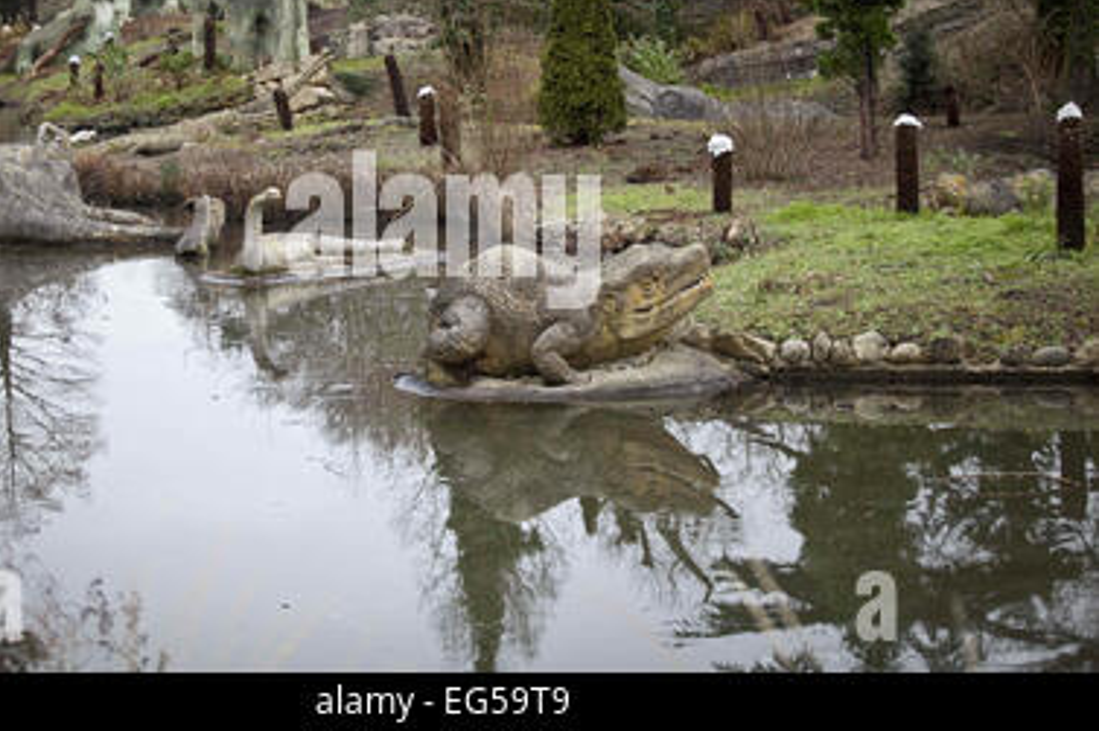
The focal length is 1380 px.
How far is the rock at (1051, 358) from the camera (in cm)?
843.8
